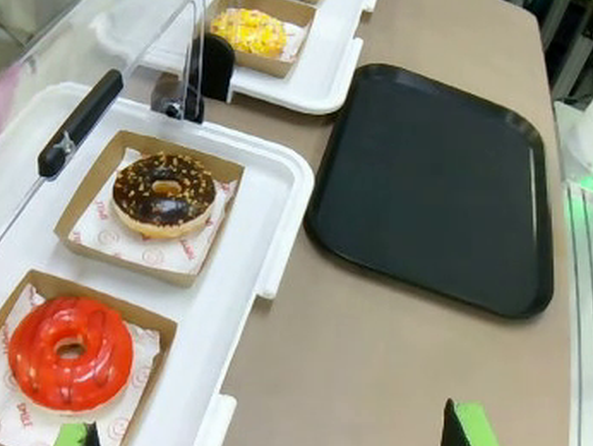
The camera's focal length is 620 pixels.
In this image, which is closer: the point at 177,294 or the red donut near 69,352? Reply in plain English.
Looking at the point at 177,294 and the red donut near 69,352, what sits nearer the lens is the red donut near 69,352.
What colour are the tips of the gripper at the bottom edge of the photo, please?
The gripper tips are bright green.
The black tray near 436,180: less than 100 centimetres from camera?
yes
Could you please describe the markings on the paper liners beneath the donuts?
The liners are white with red printed words and small swirl-like designs.
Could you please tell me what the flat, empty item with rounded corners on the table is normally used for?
Carrying food and drinks
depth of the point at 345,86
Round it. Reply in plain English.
The point at 345,86 appears at a camera distance of 73 centimetres.
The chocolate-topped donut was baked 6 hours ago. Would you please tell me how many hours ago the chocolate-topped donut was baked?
The chocolate-topped donut was baked 6 hours ago.
